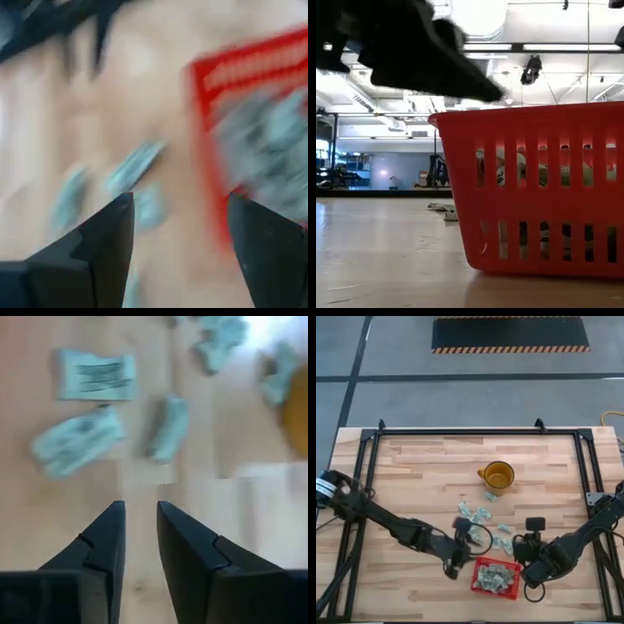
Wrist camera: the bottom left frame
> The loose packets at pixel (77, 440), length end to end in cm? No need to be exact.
I'd say 6 cm.
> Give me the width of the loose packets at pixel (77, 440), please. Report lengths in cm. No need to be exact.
Somewhere near 3 cm.
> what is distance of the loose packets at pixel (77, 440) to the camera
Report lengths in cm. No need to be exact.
About 17 cm from the camera.
